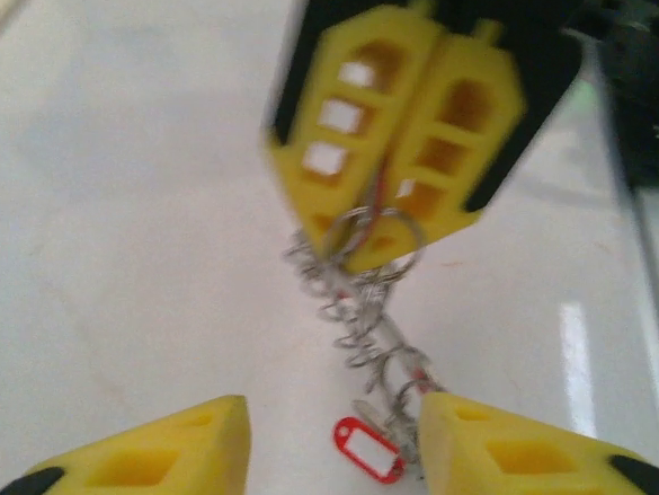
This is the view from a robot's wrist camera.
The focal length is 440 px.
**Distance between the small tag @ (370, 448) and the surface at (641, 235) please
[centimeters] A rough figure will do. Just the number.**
25

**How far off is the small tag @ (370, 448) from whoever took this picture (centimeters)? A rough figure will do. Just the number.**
27

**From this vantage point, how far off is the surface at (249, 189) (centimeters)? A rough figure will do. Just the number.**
39

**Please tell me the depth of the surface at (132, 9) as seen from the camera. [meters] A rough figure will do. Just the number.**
0.57

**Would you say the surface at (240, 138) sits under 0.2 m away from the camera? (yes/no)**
no

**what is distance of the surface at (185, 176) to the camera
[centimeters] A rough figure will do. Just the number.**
41

